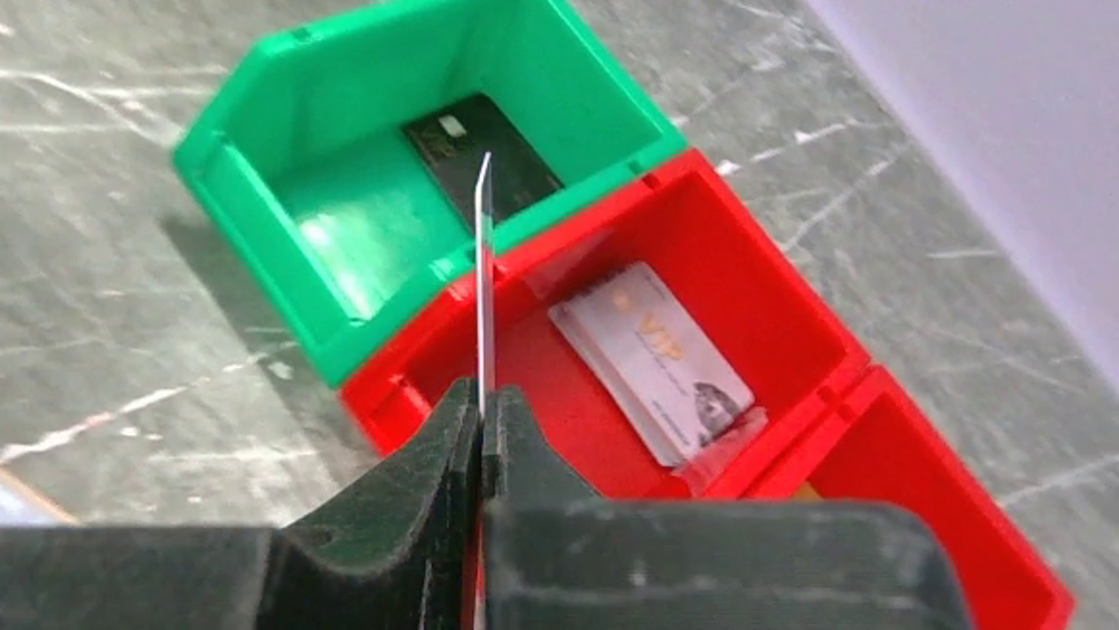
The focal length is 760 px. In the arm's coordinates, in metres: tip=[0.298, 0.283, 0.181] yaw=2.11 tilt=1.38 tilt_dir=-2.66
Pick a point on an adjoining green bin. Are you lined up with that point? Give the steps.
Adjoining green bin: at (299, 158)
Spot straight below the gripper: (377, 548)
Offset right in the picture ≈ -0.053 m
Offset up in the picture ≈ 0.170 m
Picture right, in the arm's axes = (cos(yaw), sin(yaw)) = (cos(2.11), sin(2.11)) = (-0.513, 0.858)
Picture up, in the arm's axes = (-sin(yaw), cos(yaw)) = (-0.858, -0.513)
Move = offset right × picture right + offset up × picture up = -0.053 × (-0.513, 0.858) + 0.170 × (-0.858, -0.513) = (-0.119, -0.133) m
New position = tip + move = (0.298, 0.283) + (-0.119, -0.133) = (0.179, 0.150) m
Distance to move = √((-0.119)² + (-0.133)²) = 0.178 m
Lined up (within 0.02 m)? 0.178 ≥ 0.02, so no
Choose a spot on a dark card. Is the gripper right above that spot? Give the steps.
Dark card: at (453, 137)
Spot straight below the gripper: (377, 548)
Offset right in the picture ≈ 0.019 m
Offset up in the picture ≈ 0.201 m
Picture right, in the arm's axes = (cos(yaw), sin(yaw)) = (cos(2.11), sin(2.11)) = (-0.513, 0.858)
Picture up, in the arm's axes = (-sin(yaw), cos(yaw)) = (-0.858, -0.513)
Move = offset right × picture right + offset up × picture up = 0.019 × (-0.513, 0.858) + 0.201 × (-0.858, -0.513) = (-0.182, -0.087) m
New position = tip + move = (0.298, 0.283) + (-0.182, -0.087) = (0.116, 0.196) m
Distance to move = √((-0.182)² + (-0.087)²) = 0.202 m
Lined up (within 0.02 m)? 0.202 ≥ 0.02, so no
